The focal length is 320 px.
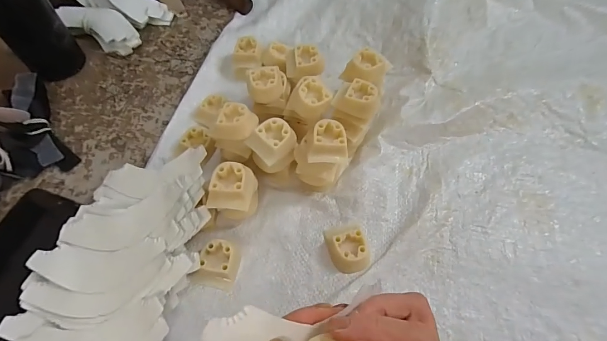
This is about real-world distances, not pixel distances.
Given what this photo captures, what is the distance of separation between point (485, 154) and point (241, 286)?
31.5 centimetres

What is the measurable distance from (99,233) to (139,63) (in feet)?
0.814

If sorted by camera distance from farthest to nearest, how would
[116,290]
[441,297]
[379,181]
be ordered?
[379,181] > [441,297] > [116,290]

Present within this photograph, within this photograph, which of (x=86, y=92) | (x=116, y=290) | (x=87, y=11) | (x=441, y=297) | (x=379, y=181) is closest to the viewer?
(x=116, y=290)

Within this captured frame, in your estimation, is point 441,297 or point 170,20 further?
point 170,20

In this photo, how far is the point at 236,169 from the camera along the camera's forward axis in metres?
0.291

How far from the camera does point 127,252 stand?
289mm

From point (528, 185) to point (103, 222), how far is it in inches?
17.67

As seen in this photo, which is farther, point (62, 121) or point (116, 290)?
point (62, 121)

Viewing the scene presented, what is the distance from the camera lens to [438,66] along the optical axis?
44.4 cm

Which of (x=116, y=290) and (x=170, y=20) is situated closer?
(x=116, y=290)

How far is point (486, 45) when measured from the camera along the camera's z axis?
47.9 centimetres

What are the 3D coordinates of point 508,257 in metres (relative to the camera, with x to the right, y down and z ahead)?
(0.207, 0.087, 0.328)

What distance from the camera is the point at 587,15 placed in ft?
1.654

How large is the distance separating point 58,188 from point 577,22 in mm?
748

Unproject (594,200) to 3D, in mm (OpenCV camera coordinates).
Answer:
(325, 33, 360)

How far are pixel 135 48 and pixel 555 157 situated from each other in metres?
0.562

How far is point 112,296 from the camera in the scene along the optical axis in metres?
0.278

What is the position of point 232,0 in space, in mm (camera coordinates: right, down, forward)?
(-109, -261, 490)

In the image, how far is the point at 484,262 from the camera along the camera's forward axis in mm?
325

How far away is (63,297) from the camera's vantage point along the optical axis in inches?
10.93

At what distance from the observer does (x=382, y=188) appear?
0.355 metres

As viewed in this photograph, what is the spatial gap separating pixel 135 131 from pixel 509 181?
439 mm
